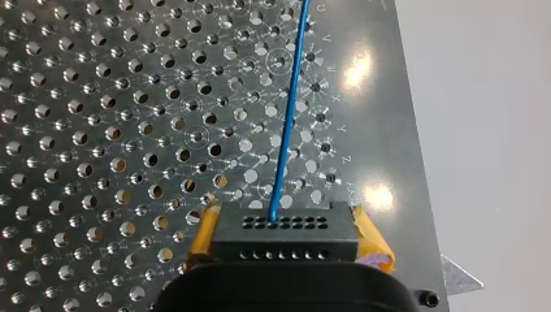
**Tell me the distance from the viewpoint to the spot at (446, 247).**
Roughly 10.7 inches from the viewpoint.

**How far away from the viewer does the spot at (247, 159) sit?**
About 9.8 inches.

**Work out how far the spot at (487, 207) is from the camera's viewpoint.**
I'd say 10.7 inches.

